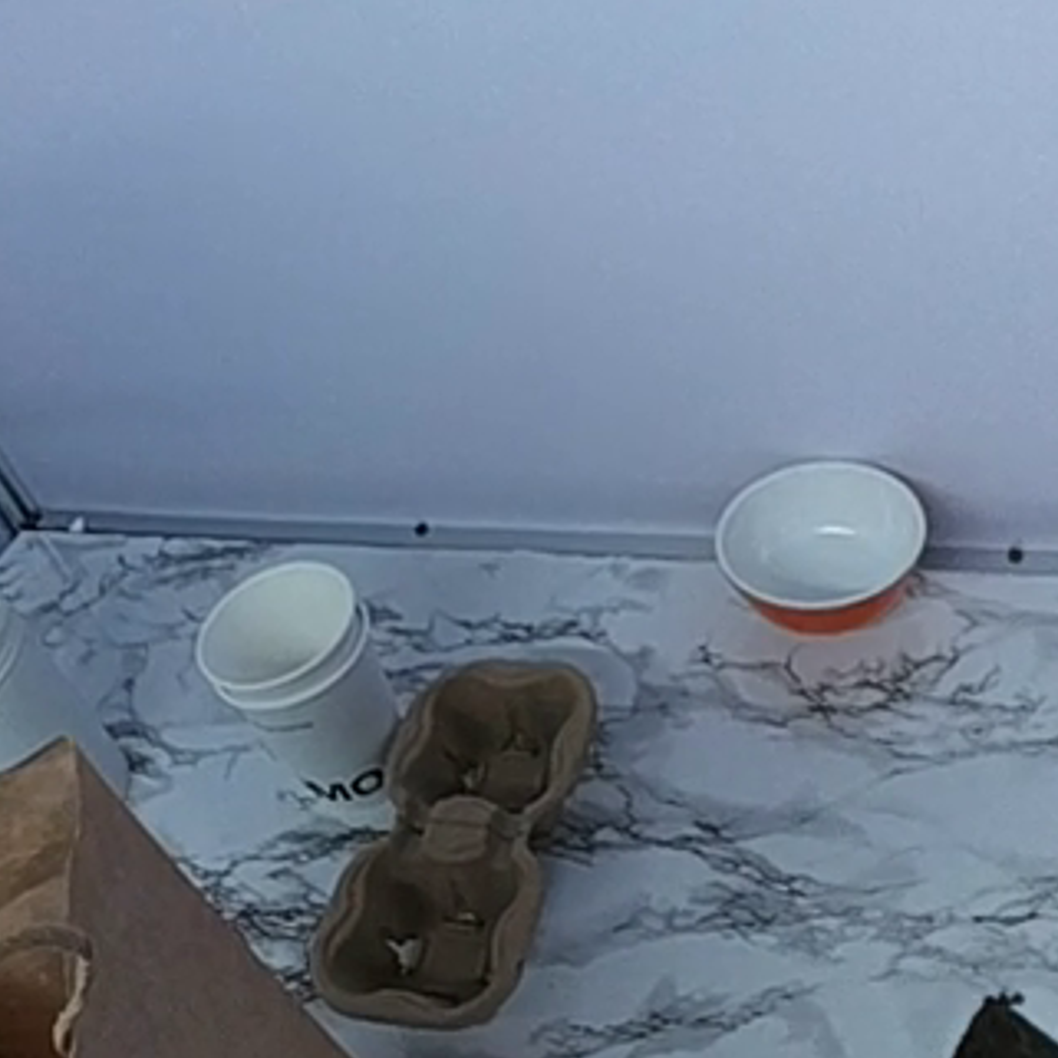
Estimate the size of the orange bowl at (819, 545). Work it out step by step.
Actual size ≈ 11.5 cm
Edge pixels: (716, 548), (921, 548)
Size in pixels = 921 − 716 = 205 px
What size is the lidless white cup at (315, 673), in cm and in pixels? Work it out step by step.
Actual size ≈ 11.8 cm
Edge pixels: (237, 584), (383, 750)
Size in pixels = √((383 − 237)² + (750 − 584)²) = 221 px
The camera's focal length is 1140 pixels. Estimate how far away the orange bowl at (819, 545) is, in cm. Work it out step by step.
Depth = focal length × actual size / size in pixels = 1140 × 11.5 / 205 = 64.0 cm
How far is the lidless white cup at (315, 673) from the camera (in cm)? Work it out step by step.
Depth = focal length × actual size / size in pixels = 1140 × 11.8 / 221 = 60.9 cm
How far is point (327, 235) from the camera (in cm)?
68.3
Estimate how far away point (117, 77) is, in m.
0.66
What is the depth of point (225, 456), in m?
0.87
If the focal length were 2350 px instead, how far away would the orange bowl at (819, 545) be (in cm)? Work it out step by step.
Depth = focal length × actual size / size in pixels = 2350 × 11.5 / 205 = 131.8 cm
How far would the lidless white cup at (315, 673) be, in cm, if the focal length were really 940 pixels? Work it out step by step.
Depth = focal length × actual size / size in pixels = 940 × 11.8 / 221 = 50.2 cm
